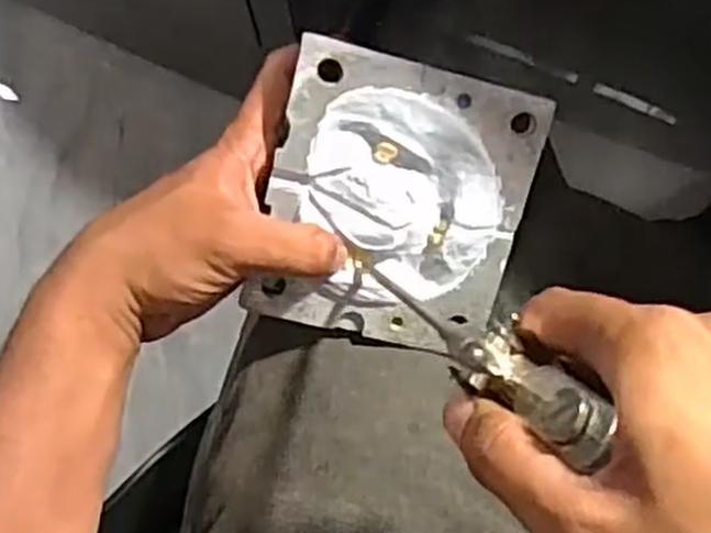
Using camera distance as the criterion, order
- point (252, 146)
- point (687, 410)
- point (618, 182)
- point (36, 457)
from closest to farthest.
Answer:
1. point (687, 410)
2. point (36, 457)
3. point (252, 146)
4. point (618, 182)

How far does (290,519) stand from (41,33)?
2.721 feet

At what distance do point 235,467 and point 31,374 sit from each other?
104 mm

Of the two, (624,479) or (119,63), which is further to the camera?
(119,63)

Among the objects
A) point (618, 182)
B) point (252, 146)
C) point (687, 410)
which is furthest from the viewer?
point (618, 182)

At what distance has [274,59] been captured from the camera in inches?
15.20

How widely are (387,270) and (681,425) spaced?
0.698ft

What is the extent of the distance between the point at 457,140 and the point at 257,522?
0.611 ft

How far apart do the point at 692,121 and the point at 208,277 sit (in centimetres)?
89.2

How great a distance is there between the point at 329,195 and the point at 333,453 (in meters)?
0.112

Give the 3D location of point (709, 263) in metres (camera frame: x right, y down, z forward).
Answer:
(0.340, -0.003, 0.825)

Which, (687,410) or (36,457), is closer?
(687,410)

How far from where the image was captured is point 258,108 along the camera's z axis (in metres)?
0.381

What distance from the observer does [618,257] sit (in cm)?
71.0

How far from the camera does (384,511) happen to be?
0.374 m

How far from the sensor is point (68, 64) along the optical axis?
101.6 centimetres

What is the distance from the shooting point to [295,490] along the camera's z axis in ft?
1.253

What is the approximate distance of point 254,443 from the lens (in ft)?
1.301

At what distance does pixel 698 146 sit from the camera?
1.078 m

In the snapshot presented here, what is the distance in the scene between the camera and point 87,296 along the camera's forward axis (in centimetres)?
35.2

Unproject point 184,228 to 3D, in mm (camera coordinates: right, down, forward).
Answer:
(-69, -16, 350)

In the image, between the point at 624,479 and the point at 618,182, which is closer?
the point at 624,479

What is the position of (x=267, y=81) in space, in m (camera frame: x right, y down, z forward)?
(-0.039, -0.082, 0.383)
